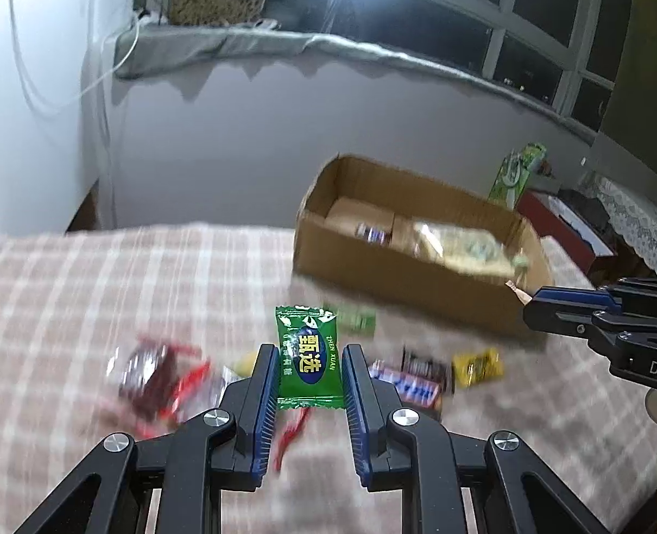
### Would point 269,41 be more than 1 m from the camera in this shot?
no

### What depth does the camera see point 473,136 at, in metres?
0.815 m

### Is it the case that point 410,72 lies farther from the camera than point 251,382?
yes

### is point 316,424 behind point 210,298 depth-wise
no

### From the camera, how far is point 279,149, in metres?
0.717 m

